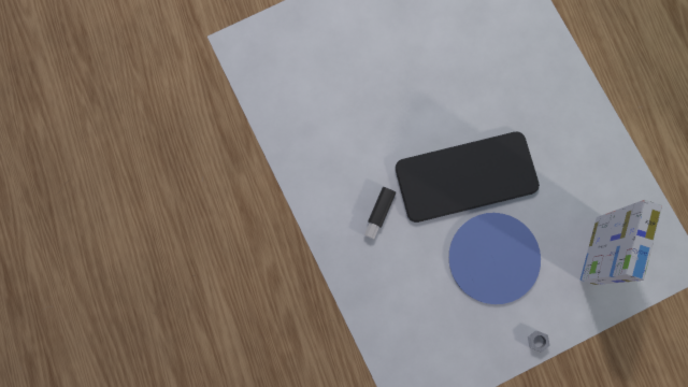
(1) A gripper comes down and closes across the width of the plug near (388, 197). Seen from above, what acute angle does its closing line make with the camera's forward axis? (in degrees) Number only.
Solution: 67
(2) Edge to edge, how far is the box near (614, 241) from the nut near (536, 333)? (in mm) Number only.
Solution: 70
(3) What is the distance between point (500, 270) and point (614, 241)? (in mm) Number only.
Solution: 122
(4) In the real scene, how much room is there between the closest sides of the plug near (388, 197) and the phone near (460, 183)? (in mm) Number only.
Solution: 6
